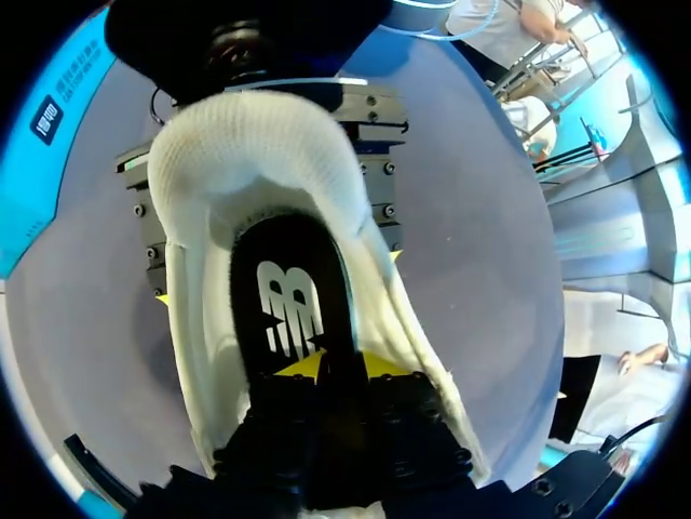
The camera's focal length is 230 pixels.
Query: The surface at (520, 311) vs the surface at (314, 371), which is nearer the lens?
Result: The surface at (314, 371).
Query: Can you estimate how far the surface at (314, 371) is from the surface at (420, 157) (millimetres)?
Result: 188 mm.
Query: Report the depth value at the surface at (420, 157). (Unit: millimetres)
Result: 181 mm.
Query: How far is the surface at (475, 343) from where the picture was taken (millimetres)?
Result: 177 mm.
